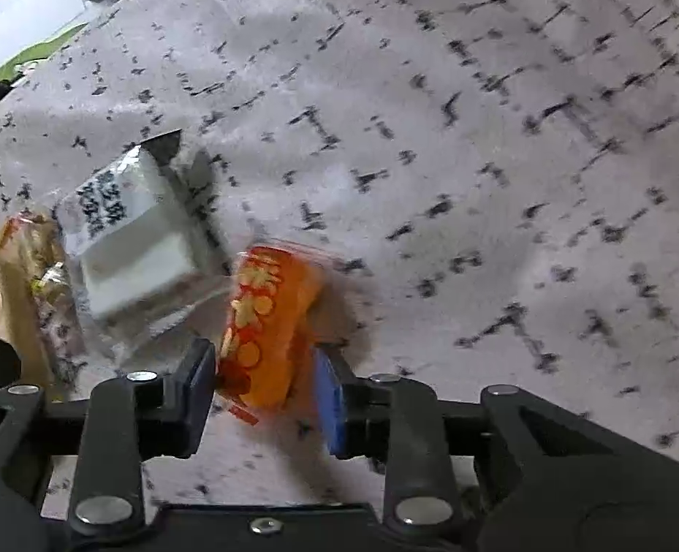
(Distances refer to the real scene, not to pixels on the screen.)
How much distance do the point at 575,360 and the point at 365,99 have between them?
120 mm

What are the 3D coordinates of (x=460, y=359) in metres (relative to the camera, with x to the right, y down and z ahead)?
(0.038, 0.026, 0.166)

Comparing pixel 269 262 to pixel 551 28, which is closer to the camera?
pixel 269 262

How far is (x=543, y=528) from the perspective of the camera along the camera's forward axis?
0.056m

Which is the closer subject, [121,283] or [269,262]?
[269,262]

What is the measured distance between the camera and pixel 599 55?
7.13 inches

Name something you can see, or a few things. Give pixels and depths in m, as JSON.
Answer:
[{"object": "white packet", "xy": [134, 246], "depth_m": 0.186}, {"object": "orange snack packet", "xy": [266, 319], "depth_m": 0.142}]

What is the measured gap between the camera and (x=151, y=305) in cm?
18.8

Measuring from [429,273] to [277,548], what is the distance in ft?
0.426

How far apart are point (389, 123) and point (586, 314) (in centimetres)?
9.7

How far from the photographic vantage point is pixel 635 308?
14.8 cm

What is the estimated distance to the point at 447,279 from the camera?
17.4cm

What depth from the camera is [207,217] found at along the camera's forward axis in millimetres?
206

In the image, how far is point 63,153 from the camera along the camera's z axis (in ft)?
0.793

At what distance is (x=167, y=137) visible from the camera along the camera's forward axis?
20.5cm

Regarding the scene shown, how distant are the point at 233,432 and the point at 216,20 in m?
0.188

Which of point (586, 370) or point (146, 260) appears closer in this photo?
point (586, 370)

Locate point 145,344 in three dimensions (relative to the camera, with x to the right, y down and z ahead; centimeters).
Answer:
(-7.1, 2.6, 19.2)
